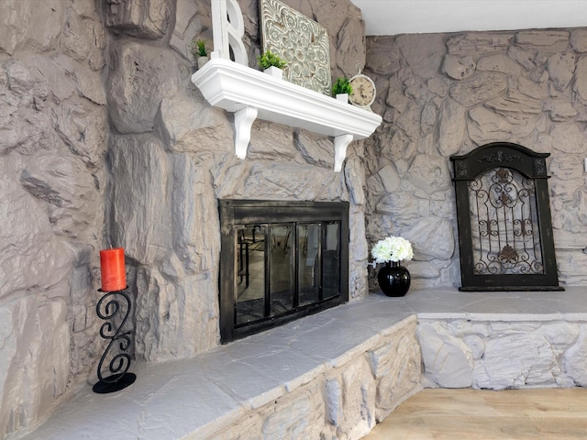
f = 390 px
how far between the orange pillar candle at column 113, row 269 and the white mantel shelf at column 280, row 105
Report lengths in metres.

0.97

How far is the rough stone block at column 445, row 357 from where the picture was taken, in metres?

2.11

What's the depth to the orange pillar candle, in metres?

1.41

